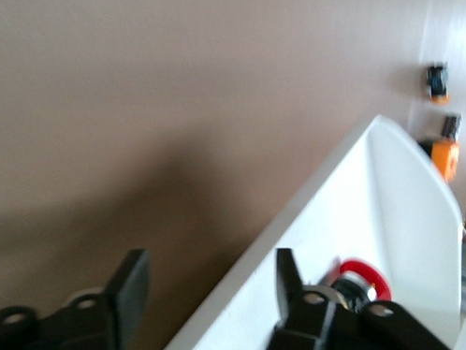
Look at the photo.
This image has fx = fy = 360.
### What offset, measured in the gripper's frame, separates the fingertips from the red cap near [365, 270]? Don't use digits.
one hundred twenty-four millimetres to the right, seventy-four millimetres down and one hundred forty-five millimetres forward

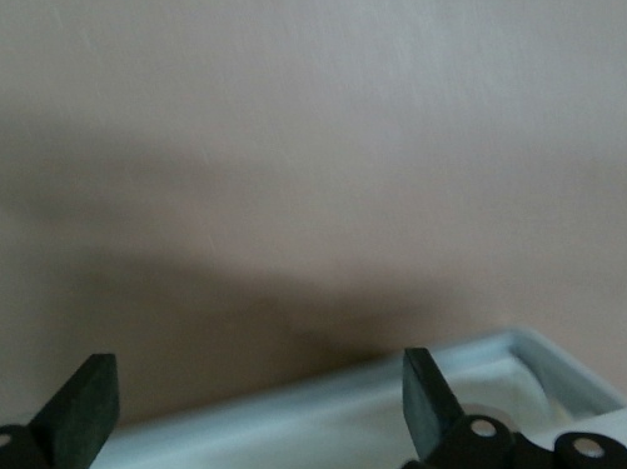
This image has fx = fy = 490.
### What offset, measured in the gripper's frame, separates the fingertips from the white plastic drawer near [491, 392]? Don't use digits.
one hundred fourteen millimetres to the right, fifty-eight millimetres down and eighty-five millimetres forward

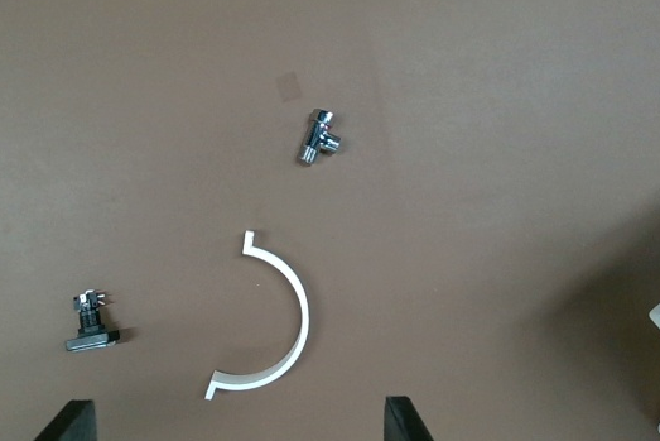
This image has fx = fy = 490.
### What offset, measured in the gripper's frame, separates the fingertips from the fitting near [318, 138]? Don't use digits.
fifty-eight millimetres to the right, one hundred twenty-three millimetres up and three hundred eighty-two millimetres forward

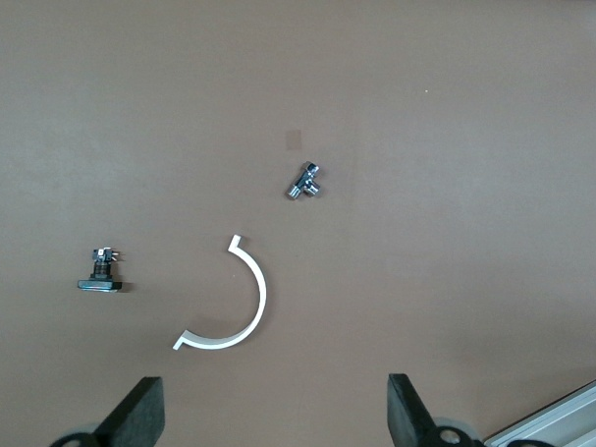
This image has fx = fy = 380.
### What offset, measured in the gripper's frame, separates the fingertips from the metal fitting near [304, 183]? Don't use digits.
fourteen millimetres to the right, one hundred eleven millimetres up and four hundred eleven millimetres forward

